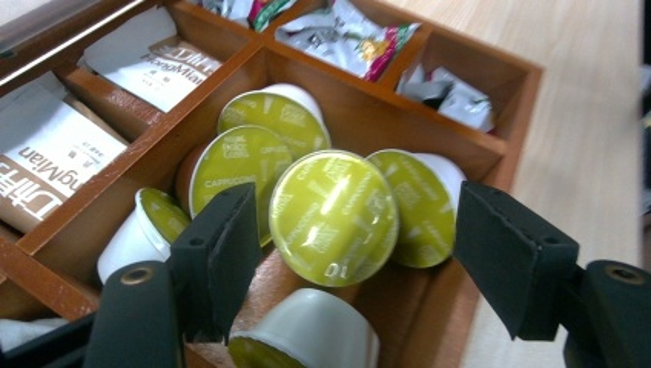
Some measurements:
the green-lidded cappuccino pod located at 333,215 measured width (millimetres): 52
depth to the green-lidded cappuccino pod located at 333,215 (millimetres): 128
